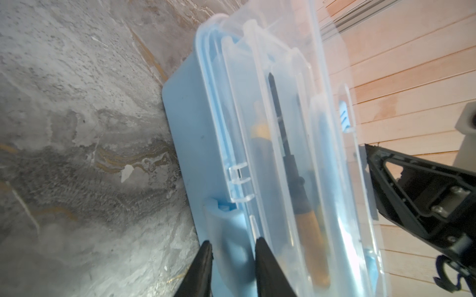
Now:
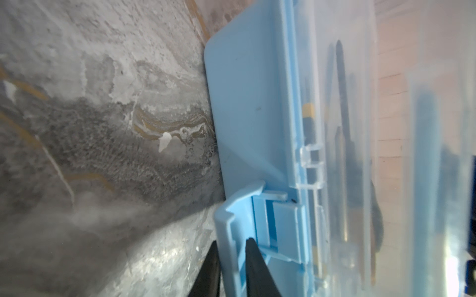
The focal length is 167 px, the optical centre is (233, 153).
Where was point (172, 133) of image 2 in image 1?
[134, 164]
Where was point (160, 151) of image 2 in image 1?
[122, 181]
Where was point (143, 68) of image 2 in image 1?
[104, 114]
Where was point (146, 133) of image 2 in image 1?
[108, 167]
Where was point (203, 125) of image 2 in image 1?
[165, 153]
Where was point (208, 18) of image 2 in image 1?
[166, 64]
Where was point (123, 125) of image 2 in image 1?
[85, 163]
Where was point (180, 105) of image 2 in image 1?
[141, 139]
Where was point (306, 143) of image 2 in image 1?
[237, 163]
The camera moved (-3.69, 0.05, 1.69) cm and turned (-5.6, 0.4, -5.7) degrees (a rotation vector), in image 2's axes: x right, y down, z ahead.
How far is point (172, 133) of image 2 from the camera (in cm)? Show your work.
Same point in image 1: (134, 164)
Lens distortion: small
Without the rotation = (134, 164) rotated by (5.6, -0.4, 5.7) degrees = (133, 138)
Shift in x = 133 - 172 = -39 px
Pixels from centre = 133 - 233 = -100 px
Depth = (focal length * move right - pixels from centre * move ahead) / shift = (167 * (-3.69) - (-100) * 1.69) / (-39) = (-616.23 - (-169)) / (-39) = -447.23 / (-39) = 11.5 cm
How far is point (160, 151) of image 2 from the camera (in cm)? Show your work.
Same point in image 1: (122, 181)
Lens distortion: small
Without the rotation = (122, 181) rotated by (5.6, -0.4, 5.7) degrees = (120, 153)
Shift in x = 120 - 160 = -40 px
Pixels from centre = 120 - 233 = -113 px
Depth = (focal length * move right - pixels from centre * move ahead) / shift = (167 * (-3.69) - (-113) * 1.69) / (-40) = (-616.23 - (-190.97)) / (-40) = -425.26 / (-40) = 10.6 cm
